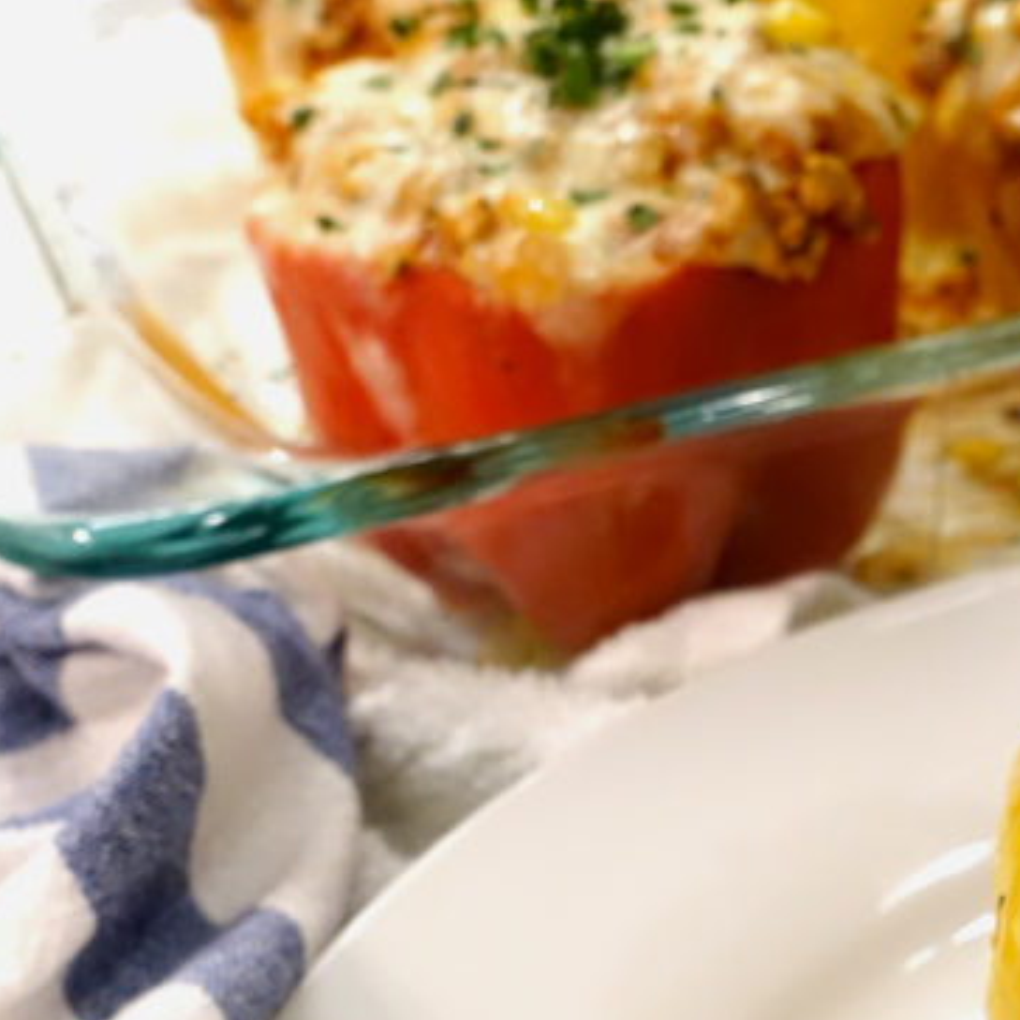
Q: At what distance from the camera does the red stuffed pepper @ (594,279) appear? I need it in cm.
A: 39.4cm
Q: What is the depth value of the spot at pixel (833,195)? I need it in cm.
A: 40.5cm
Q: What is the direct line distance between the spot at pixel (658,970) and the red stuffed pepper @ (594,279)? I need it in cm.
A: 9.4cm
Q: What's the camera's distance to the spot at pixel (658,970)? I need it in cm.
A: 35.3cm
Q: Estimate the distance that separates the spot at pixel (833,195) and the spot at pixel (894,538). I need it in cm.
A: 5.3cm
Q: what depth is the spot at pixel (894,538) at
I need it in cm.
A: 44.0cm
